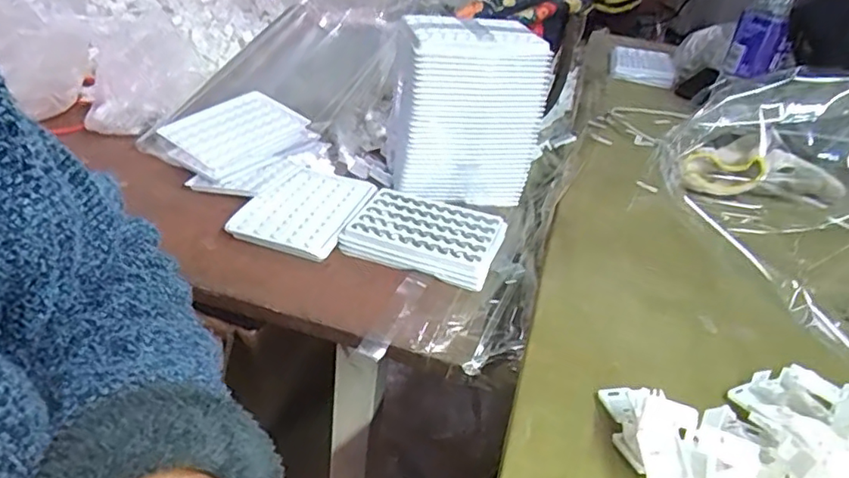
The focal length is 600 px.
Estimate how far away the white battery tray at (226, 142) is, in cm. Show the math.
Edge pixels: (177, 159), (297, 112)
True span ≈ 13.5 cm
Apparent span = sqrt((297 - 177)^2 + (159 - 112)^2) = 129 px
Distance from the camera = focal length * true span / apparent span = 600 * 13.5 / 129 = 62.8 cm
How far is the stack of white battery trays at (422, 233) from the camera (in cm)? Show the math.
Edge pixels: (354, 216), (495, 257)
True span ≈ 12.9 cm
Apparent span = sqrt((495 - 354)^2 + (257 - 216)^2) = 147 px
Distance from the camera = focal length * true span / apparent span = 600 * 12.9 / 147 = 52.7 cm
